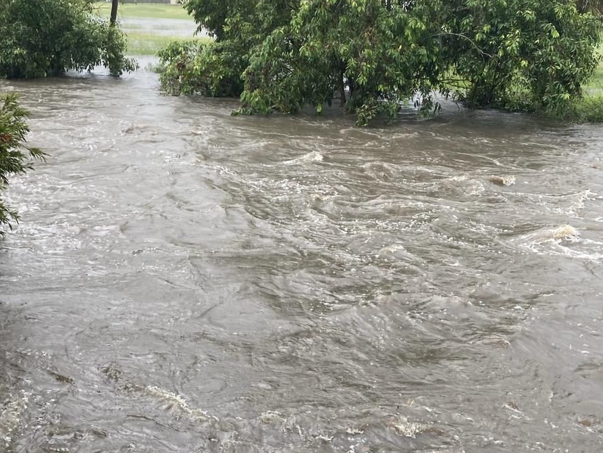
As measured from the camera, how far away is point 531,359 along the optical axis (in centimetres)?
592

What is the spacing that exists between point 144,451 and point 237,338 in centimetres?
167

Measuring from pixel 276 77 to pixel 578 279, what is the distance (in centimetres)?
1056

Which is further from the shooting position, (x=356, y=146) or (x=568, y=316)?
(x=356, y=146)

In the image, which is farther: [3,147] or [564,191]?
[564,191]

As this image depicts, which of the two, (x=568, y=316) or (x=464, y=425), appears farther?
(x=568, y=316)

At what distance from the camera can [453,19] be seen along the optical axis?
1580cm

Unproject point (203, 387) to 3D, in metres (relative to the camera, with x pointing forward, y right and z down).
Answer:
(5.39, -0.73, 1.19)

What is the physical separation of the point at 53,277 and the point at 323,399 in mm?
3392

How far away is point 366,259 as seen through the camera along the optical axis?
8.01 metres

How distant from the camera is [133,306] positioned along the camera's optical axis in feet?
21.9

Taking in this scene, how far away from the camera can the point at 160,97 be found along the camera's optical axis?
19.4 meters

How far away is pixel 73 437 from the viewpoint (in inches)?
186

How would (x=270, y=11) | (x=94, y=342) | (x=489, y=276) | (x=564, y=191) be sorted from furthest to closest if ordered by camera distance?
(x=270, y=11) > (x=564, y=191) > (x=489, y=276) > (x=94, y=342)

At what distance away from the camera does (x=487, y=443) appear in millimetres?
4774

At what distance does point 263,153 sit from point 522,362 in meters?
8.20

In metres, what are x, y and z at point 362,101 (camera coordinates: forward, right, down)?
(16.83, 1.41, -2.89)

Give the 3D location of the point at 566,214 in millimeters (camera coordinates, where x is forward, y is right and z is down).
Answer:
(9931, 3662, -163)

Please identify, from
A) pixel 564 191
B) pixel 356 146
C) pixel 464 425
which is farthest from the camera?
pixel 356 146

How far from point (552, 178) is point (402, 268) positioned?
210 inches

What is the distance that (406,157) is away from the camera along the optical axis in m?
13.4

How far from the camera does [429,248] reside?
333 inches

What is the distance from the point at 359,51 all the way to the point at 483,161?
150 inches
